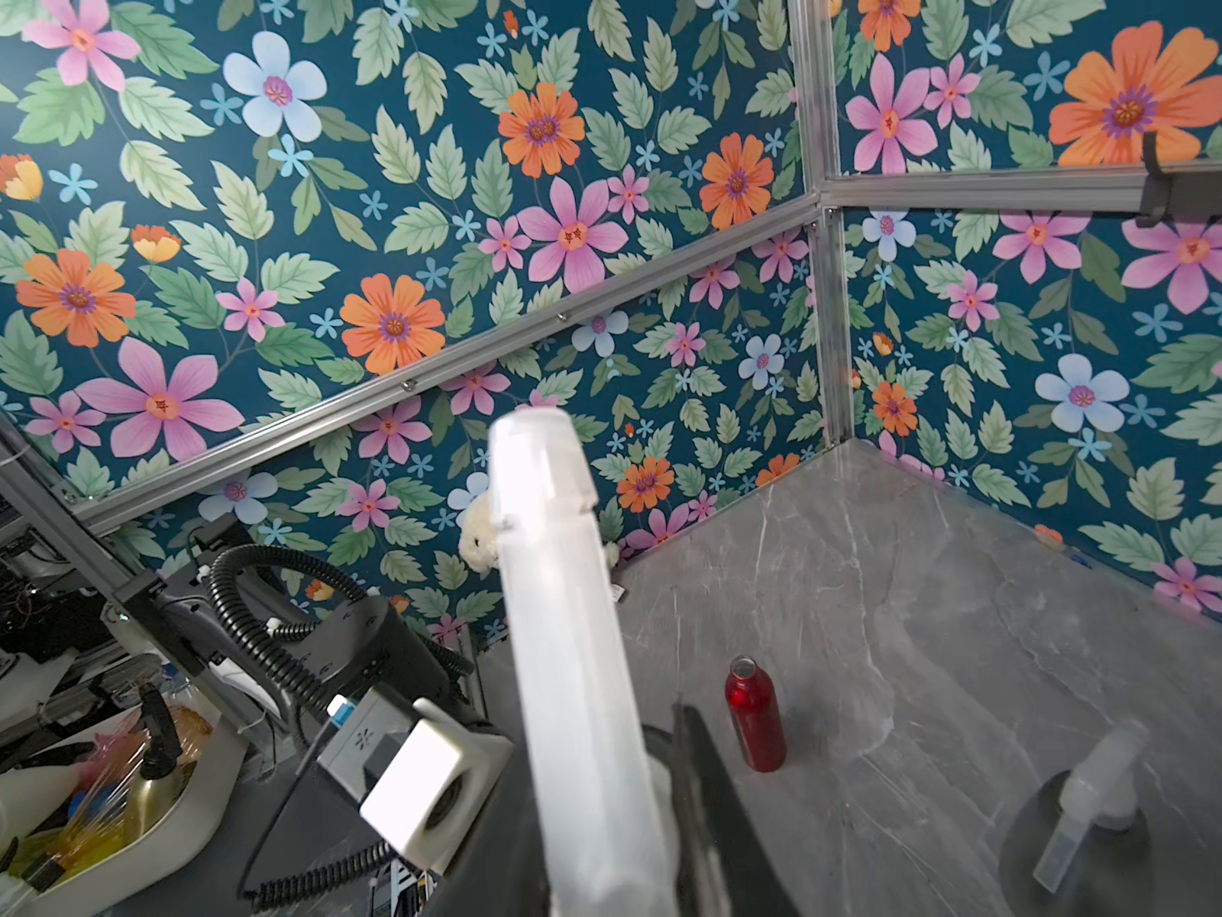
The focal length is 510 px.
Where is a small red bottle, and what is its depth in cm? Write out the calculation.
Location: (750, 685)
Edges: (741, 657), (769, 771)
Apparent size = sqrt((769 - 741)**2 + (771 - 657)**2) = 117 px
Physical size ~ 12.0 cm
Depth = focal length * physical size / apparent size = 510 * 12.0 / 117 = 52.3 cm
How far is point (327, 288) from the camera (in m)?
0.59
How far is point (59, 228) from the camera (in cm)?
49.3
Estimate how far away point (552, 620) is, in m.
0.07
